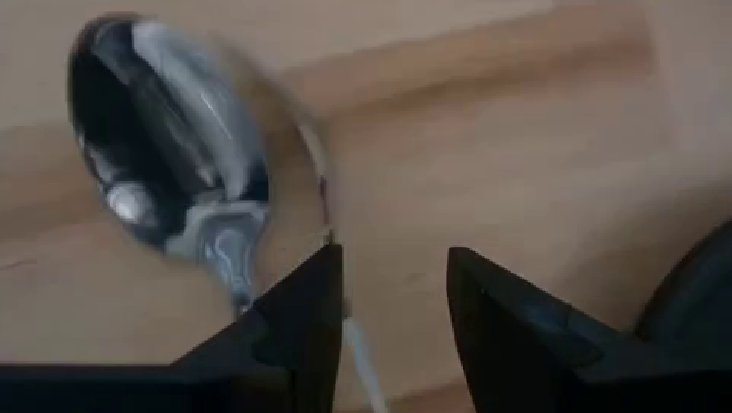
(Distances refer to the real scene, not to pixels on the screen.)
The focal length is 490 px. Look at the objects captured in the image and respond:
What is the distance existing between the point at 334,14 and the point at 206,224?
0.064 meters

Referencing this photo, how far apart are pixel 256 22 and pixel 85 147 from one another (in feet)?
0.173

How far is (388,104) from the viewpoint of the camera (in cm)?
13.2

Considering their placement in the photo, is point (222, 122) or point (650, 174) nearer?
point (222, 122)

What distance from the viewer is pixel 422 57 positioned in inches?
5.23

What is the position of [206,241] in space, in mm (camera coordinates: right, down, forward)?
(-40, 9, 124)

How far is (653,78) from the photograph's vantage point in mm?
141

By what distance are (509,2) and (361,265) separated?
83 millimetres

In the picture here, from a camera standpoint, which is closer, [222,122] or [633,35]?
[222,122]

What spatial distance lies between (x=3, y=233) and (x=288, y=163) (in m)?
0.074

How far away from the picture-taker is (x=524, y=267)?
0.138 metres

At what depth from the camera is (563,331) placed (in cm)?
6.9

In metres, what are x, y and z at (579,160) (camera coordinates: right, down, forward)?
(0.060, -0.013, 0.139)

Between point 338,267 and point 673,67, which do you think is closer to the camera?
point 338,267

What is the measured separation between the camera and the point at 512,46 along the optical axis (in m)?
0.136

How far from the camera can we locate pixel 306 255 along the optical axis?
5.16 inches

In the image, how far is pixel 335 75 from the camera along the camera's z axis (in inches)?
5.13

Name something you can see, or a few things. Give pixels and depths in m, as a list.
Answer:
- spoon [171, 174]: 0.116 m
